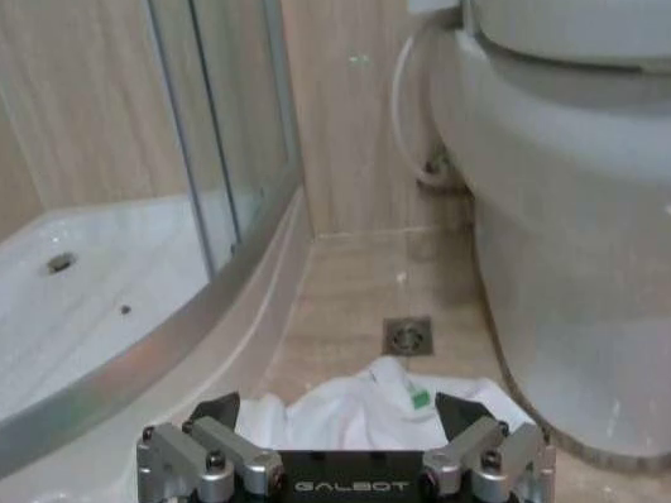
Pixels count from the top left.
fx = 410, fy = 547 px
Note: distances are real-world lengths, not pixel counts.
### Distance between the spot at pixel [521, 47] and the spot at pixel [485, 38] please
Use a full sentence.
The distance of the spot at pixel [521, 47] from the spot at pixel [485, 38] is about 0.104 meters.

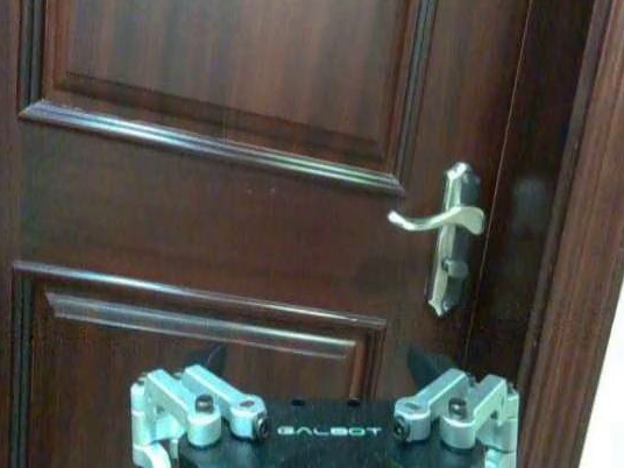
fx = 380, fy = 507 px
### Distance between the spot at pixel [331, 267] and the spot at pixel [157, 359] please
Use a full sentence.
The distance of the spot at pixel [331, 267] from the spot at pixel [157, 359] is about 0.245 meters.

